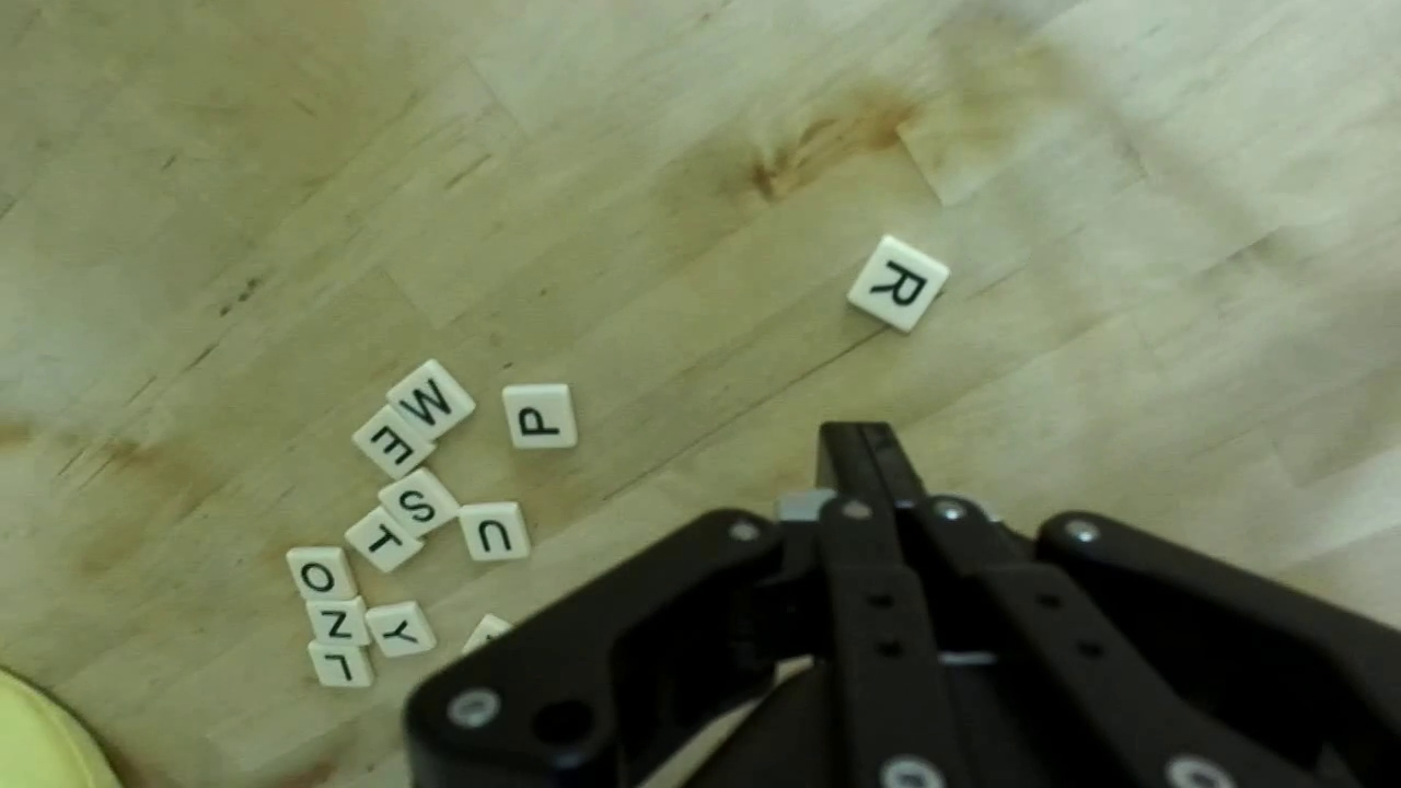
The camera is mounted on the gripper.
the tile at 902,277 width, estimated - 19 millimeters
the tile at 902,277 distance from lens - 200 millimeters
